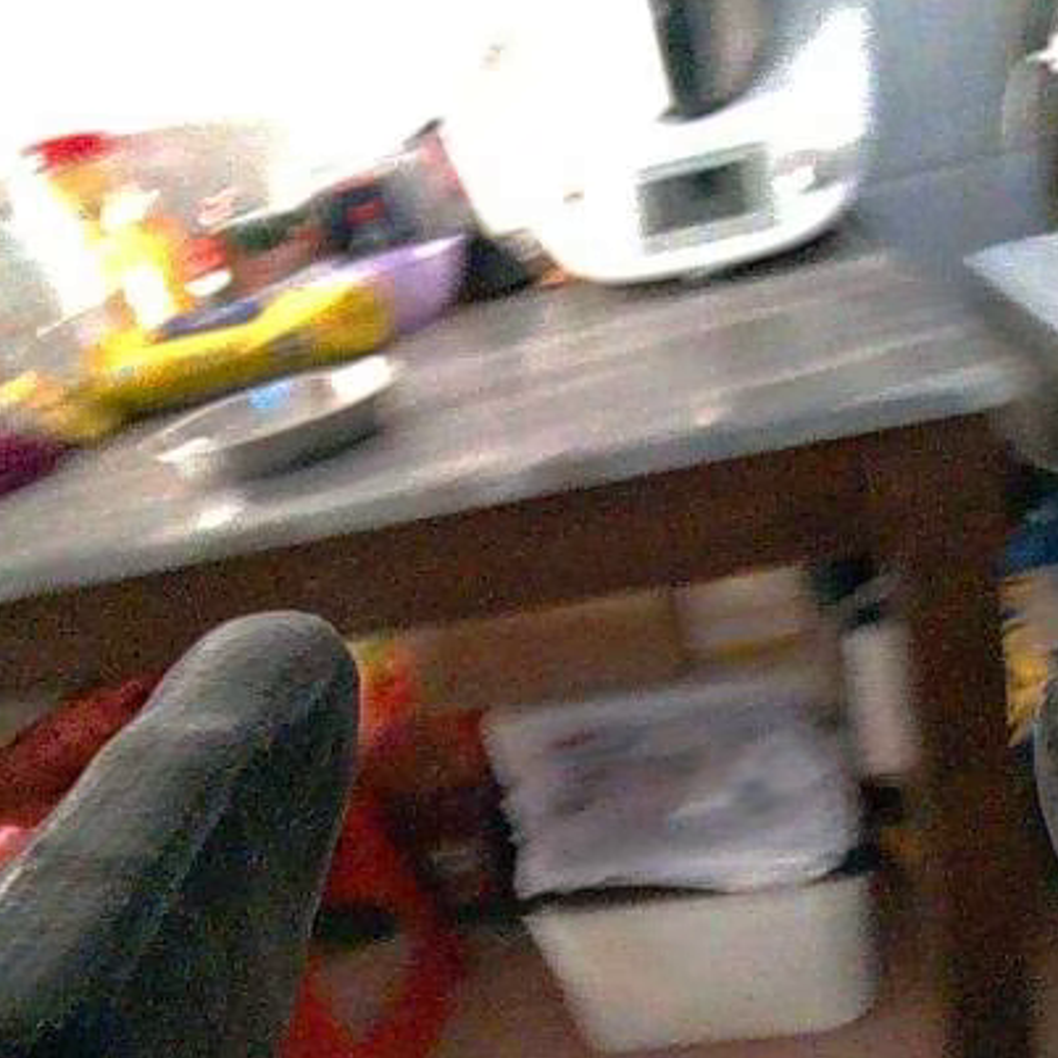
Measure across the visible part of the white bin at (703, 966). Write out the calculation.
True span: about 29.9 cm
Endpoints: (557, 981), (874, 950)
Apparent span = sqrt((874 - 557)^2 + (981 - 950)^2) = 319 px
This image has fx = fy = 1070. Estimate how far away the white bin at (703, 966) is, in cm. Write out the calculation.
Depth = focal length * true span / apparent span = 1070 * 29.9 / 319 = 100.3 cm
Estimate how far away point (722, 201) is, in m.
0.830
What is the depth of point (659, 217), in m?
0.840
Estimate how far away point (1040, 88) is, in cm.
91.4
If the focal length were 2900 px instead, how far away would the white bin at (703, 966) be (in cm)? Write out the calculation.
Depth = focal length * true span / apparent span = 2900 * 29.9 / 319 = 271.8 cm
